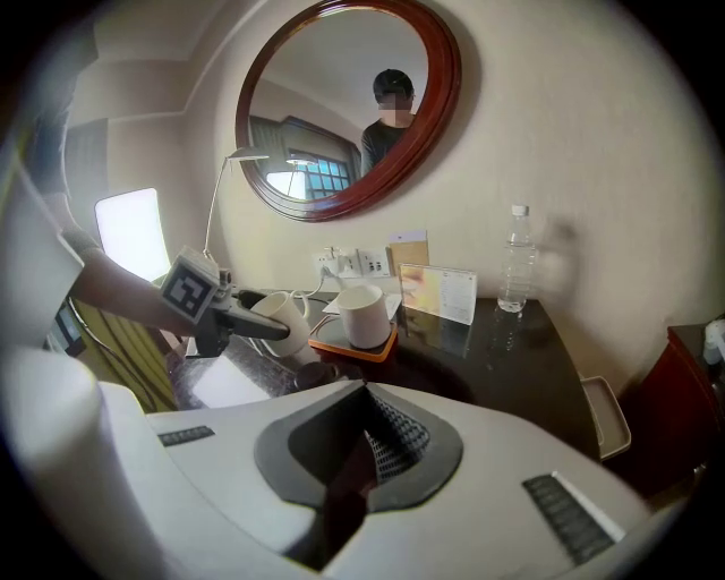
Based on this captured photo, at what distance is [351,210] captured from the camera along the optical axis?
42.1 cm

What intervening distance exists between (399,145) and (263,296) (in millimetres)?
423

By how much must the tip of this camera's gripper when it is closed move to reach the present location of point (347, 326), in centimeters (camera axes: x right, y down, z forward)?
(-2.3, 0.6, 17.9)

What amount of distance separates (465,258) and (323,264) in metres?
0.432

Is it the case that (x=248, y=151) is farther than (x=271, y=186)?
No

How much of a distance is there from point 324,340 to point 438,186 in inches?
16.51

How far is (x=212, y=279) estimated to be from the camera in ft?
0.551

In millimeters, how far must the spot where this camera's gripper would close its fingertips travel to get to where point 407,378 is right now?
179

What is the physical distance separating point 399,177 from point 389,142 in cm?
8.9

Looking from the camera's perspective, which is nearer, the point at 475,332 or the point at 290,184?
the point at 475,332

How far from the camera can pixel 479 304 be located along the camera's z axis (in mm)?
364

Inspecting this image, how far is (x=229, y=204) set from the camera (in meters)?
0.688

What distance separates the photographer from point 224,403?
244mm

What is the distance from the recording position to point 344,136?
0.344 metres

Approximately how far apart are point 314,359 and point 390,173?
433mm

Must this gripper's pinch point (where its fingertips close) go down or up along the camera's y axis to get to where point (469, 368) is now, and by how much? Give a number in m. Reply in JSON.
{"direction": "down", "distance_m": 0.067}

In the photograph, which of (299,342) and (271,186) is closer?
(299,342)

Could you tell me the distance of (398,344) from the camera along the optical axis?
0.319 m

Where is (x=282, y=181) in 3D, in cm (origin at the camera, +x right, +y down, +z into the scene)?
(-27.5, -37.1, 48.2)

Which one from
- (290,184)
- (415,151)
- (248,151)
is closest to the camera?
(415,151)

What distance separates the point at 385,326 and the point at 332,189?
387mm

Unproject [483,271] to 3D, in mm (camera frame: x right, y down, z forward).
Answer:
(284, -51, 362)

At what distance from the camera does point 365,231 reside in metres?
0.457

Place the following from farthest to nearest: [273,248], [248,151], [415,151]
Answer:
1. [273,248]
2. [248,151]
3. [415,151]

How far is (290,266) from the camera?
660mm

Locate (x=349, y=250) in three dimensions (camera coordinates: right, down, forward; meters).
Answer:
(-0.046, -0.125, 0.504)

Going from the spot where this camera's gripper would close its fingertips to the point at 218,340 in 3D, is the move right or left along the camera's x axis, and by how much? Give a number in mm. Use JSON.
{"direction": "left", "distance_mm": 197}
